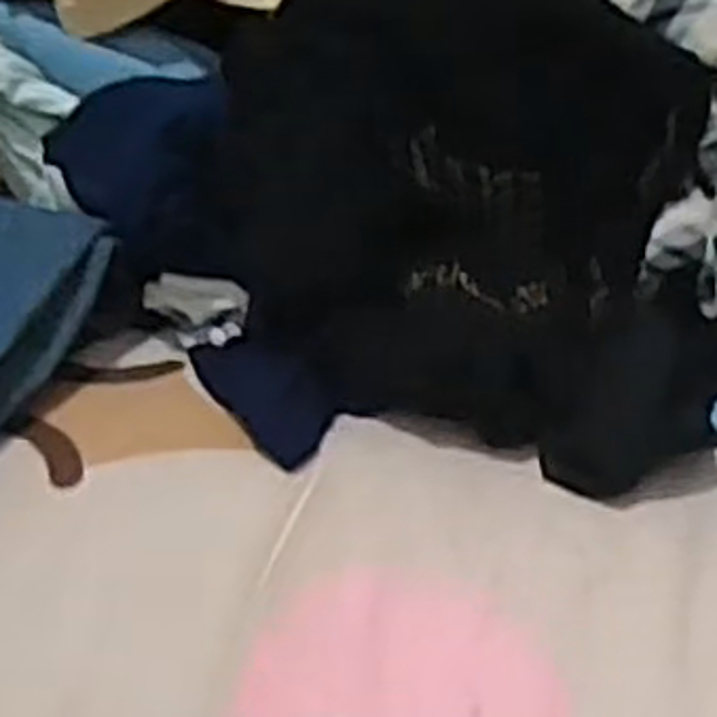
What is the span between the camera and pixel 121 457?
21.75 inches

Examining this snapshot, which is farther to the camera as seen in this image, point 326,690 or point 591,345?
point 591,345

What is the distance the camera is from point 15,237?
0.626 metres

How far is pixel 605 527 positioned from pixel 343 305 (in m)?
0.154

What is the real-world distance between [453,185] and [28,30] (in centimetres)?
26.6

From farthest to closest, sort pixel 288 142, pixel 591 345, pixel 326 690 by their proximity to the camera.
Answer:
1. pixel 288 142
2. pixel 591 345
3. pixel 326 690

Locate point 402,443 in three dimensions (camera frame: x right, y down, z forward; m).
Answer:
(0.018, 0.035, 0.552)

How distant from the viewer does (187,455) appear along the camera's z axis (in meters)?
0.548

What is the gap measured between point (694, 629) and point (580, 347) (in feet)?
0.408

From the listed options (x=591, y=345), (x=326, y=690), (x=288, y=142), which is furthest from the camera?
(x=288, y=142)

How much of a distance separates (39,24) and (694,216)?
36.4cm

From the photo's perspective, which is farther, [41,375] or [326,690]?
[41,375]

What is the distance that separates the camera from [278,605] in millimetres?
478

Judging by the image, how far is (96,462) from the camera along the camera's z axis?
1.799 ft

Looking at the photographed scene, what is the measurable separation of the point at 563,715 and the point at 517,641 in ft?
0.113

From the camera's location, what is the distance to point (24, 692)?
467 mm

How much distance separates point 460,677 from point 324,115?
0.270 metres

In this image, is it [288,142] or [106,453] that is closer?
[106,453]

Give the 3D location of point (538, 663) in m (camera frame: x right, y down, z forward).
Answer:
(0.063, 0.107, 0.460)

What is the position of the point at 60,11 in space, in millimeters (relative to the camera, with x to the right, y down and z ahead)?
(-154, -178, 692)

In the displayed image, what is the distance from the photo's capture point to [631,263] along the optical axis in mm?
579

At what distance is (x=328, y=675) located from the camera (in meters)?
0.454

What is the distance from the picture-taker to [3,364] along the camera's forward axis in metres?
0.572
